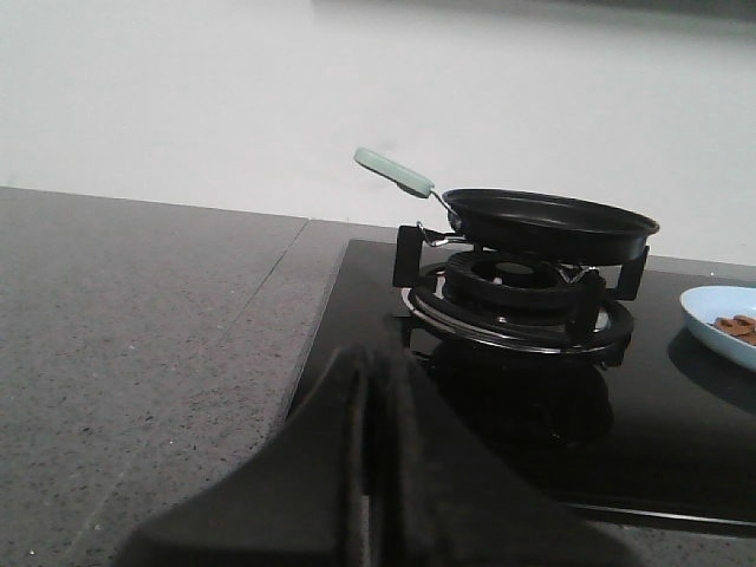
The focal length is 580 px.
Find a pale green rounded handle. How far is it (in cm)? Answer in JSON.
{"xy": [410, 182], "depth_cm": 37.7}
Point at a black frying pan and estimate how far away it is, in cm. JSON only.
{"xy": [558, 229], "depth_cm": 37.9}
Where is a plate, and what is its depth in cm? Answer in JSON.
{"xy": [710, 301], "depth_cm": 51.1}
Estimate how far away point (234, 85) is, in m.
0.698
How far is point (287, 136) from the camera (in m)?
0.714
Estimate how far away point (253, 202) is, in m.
0.742
